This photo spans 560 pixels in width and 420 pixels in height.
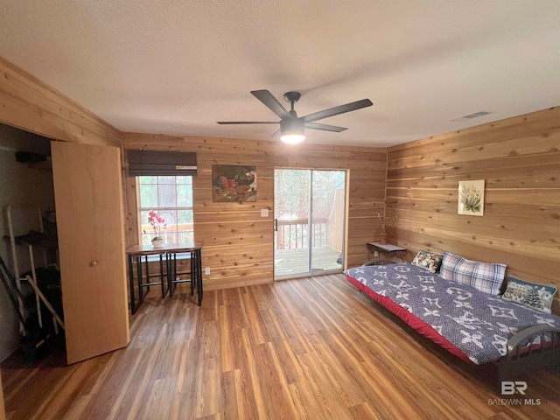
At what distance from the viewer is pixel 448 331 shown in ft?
7.18

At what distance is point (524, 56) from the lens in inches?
58.7

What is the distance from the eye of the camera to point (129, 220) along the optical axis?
11.6 feet

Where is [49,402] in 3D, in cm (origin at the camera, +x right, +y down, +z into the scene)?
(-178, 149, 179)

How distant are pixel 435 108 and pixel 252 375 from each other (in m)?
3.20

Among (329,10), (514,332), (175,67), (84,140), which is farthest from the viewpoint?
(84,140)

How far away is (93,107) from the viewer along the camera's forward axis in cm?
240

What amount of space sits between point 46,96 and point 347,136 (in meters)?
3.53

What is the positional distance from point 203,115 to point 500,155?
3645 mm

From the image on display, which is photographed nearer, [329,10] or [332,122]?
[329,10]

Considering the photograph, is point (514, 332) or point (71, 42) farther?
point (514, 332)

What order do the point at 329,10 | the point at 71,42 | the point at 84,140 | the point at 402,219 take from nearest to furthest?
1. the point at 329,10
2. the point at 71,42
3. the point at 84,140
4. the point at 402,219

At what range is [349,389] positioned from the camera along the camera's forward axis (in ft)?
6.34

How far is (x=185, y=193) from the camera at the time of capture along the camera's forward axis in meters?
3.78

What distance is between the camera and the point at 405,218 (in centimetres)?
434

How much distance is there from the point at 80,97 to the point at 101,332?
2268 millimetres

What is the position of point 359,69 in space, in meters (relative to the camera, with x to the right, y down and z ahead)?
(0.56, -1.00, 1.65)

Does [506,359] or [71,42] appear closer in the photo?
[71,42]

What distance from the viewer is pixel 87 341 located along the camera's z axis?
2.26 m

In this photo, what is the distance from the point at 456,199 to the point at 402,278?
1.43 meters

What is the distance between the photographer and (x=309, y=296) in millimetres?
3680

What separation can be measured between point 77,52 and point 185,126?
66.7 inches

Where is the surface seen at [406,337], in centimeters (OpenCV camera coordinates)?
(144, 145, 265)
